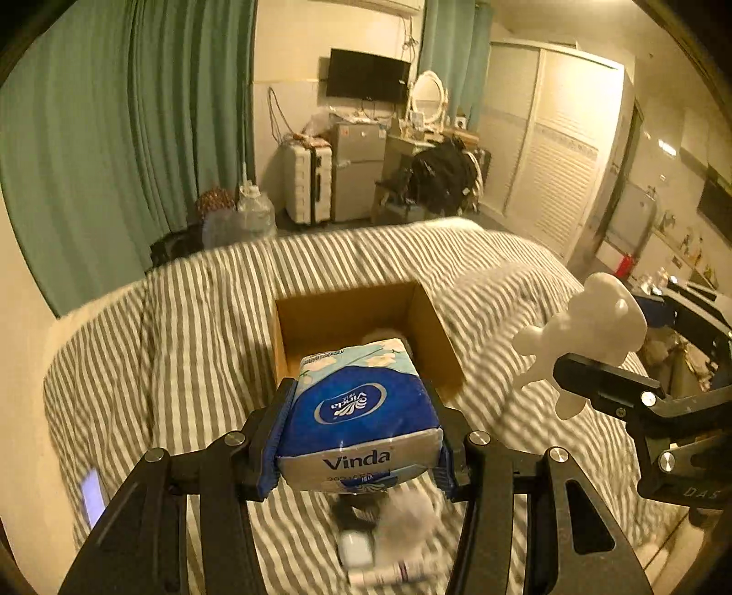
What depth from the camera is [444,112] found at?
205.1 centimetres

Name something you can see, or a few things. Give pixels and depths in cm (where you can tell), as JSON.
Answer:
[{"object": "grey-and-white striped bed", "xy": [206, 320], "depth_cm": 38.7}, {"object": "lit phone", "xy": [94, 496]}, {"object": "blue Vinda tissue pack", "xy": [359, 414], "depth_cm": 8.9}, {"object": "suitcase", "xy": [309, 183], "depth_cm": 176.3}, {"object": "open cardboard box", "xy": [425, 329], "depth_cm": 40.9}]

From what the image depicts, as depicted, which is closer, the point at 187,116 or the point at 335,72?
the point at 187,116

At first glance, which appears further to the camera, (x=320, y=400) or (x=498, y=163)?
(x=498, y=163)

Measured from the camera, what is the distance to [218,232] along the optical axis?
161.3 cm

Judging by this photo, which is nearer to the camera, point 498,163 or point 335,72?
point 335,72

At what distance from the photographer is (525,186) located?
2.10 m

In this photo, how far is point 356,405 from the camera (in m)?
0.09

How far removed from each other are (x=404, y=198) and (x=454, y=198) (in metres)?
0.28

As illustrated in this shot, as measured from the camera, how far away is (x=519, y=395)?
1.121 ft

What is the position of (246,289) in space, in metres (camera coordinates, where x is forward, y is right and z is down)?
(0.478, -0.195, -0.043)

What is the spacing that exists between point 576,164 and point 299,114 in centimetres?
227.1

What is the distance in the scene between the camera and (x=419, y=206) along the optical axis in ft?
4.92

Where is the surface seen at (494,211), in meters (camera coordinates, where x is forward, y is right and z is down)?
(2.540, 1.452, -1.053)

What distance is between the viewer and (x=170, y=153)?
1.47 m

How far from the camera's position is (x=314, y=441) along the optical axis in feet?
0.26

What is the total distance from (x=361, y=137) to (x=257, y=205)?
0.90m

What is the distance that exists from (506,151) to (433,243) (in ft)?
7.92
